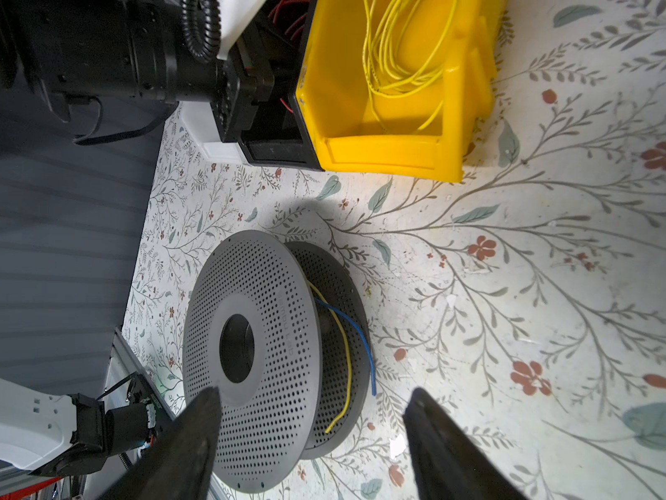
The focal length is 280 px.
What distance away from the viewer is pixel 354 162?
0.752ft

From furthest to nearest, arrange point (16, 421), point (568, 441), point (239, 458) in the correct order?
point (16, 421), point (239, 458), point (568, 441)

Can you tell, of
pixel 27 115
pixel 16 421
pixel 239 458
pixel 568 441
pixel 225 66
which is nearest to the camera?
pixel 568 441

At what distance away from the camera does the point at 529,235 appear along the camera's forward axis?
7.17 inches

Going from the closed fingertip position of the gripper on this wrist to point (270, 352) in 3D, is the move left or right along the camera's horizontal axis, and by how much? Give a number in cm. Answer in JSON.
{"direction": "left", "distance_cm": 4.1}

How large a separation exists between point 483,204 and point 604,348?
96 millimetres

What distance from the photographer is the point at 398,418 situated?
216 millimetres

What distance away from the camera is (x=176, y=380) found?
0.438 m

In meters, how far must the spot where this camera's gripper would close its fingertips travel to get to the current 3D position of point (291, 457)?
0.128

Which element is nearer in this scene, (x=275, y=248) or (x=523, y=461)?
(x=523, y=461)

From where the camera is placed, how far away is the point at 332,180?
0.942ft

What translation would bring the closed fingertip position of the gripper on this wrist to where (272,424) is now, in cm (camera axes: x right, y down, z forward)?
(-3.7, 7.2, 11.1)

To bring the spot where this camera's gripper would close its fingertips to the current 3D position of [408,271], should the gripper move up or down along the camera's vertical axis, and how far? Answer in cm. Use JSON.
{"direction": "up", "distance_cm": 3.3}

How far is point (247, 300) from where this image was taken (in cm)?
24.2

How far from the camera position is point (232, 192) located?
1.331 ft

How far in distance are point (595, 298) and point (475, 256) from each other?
2.41 inches

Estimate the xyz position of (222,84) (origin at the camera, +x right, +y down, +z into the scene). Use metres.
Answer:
(-0.084, -0.117, 0.204)

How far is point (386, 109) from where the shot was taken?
9.87 inches

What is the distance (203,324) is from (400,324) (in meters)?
0.195

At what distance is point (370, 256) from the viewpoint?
249 mm

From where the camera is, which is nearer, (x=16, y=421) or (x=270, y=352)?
(x=270, y=352)

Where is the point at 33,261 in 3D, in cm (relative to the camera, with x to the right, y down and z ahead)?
(-61.5, 2.1, 53.1)

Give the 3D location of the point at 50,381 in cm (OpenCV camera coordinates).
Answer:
(-63.3, 27.6, 58.8)

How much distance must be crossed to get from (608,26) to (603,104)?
44 mm

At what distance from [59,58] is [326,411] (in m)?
0.301

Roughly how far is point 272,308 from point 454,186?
0.537 ft

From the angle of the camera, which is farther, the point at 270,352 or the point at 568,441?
the point at 270,352
